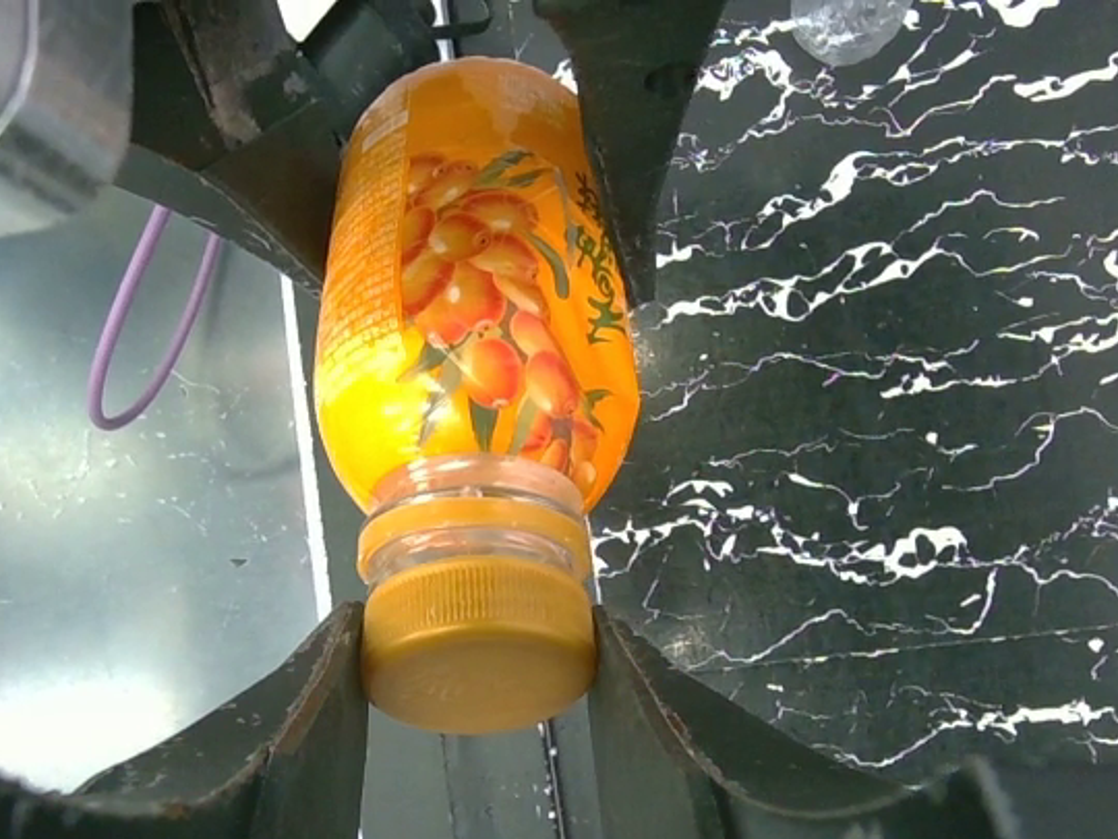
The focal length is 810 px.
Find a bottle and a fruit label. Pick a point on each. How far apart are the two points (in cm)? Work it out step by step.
Bottle: at (477, 398), depth ≈ 13.5 cm
Fruit label: at (473, 326), depth ≈ 13.5 cm
Offset across the image ≈ 1.2 cm
Depth offset = 13.5 - 13.5 = 0.0 cm
Straight-line distance = sqrt(offset across the image^2 + depth offset^2) = sqrt(1.2^2 + 0.0^2) = 1.2 cm
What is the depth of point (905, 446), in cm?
45.1
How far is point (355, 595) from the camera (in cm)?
50.0
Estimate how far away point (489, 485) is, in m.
0.13
